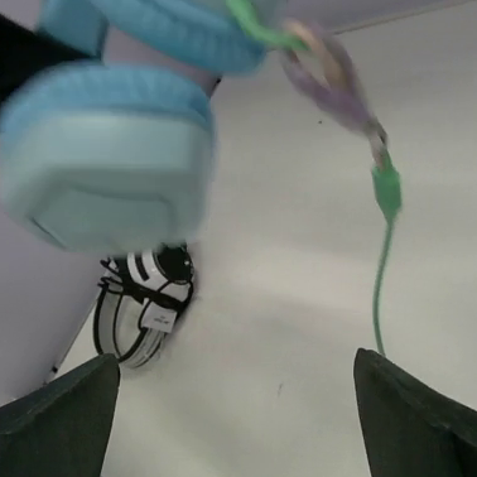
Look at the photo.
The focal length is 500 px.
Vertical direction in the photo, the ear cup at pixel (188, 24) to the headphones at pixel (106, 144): down.
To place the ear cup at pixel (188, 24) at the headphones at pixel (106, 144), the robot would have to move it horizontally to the left in the image.
